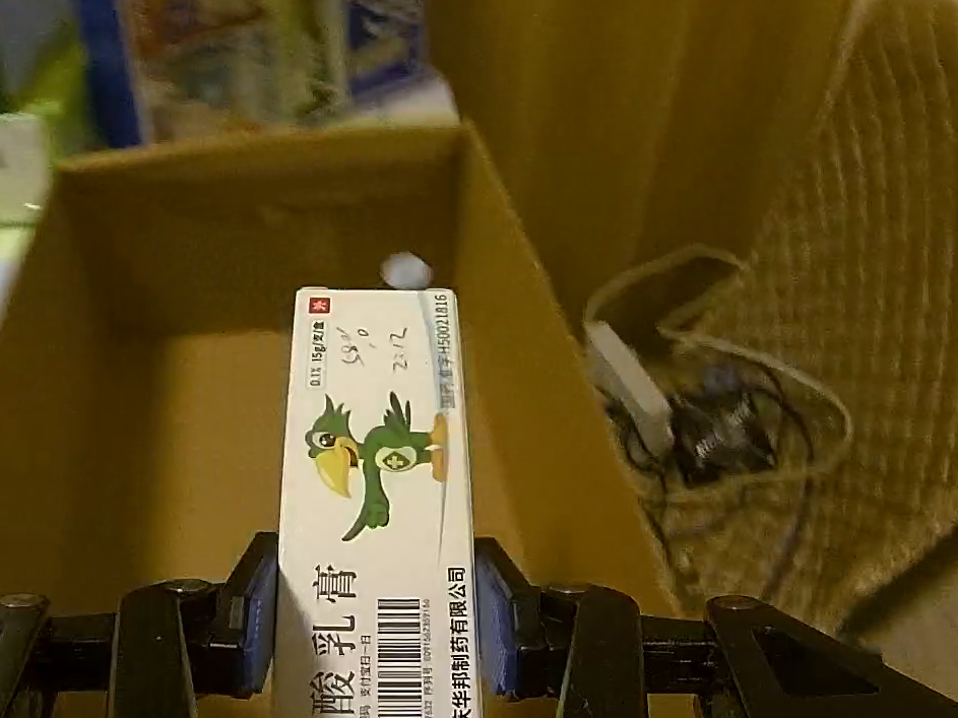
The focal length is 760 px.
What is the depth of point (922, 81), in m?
0.513
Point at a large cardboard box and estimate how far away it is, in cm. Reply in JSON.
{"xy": [120, 464], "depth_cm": 37.9}
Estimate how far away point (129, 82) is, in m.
0.488
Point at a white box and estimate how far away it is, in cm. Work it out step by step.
Pixel: (374, 606)
Opposite edges: (279, 526), (471, 526)
Span in the image = 471 - 279 = 192 px
True span: about 3.5 cm
Distance from the camera = focal length * true span / span in the image = 760 * 3.5 / 192 = 13.9 cm
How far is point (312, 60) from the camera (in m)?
0.571
